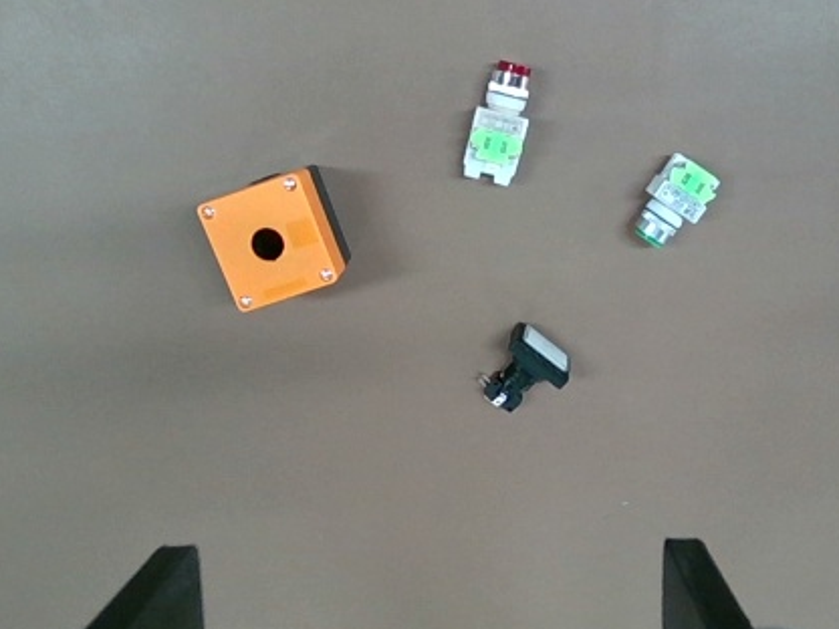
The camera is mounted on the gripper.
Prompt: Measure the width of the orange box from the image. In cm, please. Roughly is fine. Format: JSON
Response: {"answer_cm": 8}

